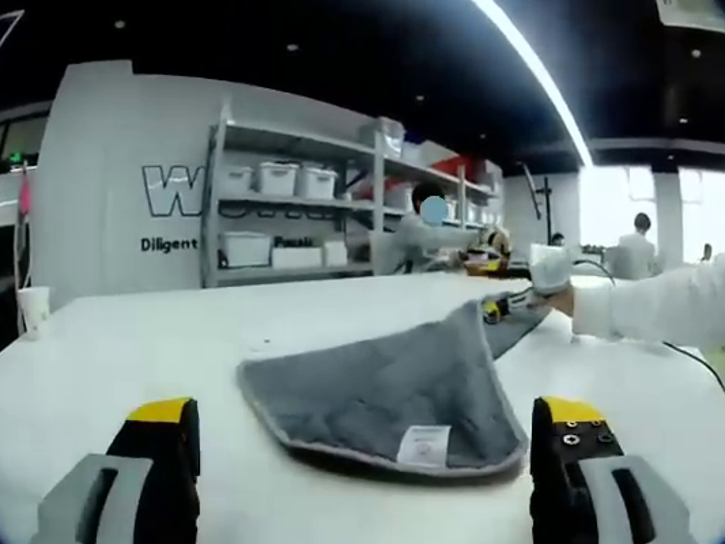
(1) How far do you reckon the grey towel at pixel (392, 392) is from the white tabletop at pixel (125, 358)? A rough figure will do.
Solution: 13 inches.
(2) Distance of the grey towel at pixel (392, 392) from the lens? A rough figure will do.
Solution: 10 inches.
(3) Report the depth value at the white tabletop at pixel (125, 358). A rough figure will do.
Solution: 11 inches.
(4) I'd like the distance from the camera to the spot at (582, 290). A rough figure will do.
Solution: 15 inches.
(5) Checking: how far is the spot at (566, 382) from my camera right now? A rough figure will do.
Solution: 9 inches.
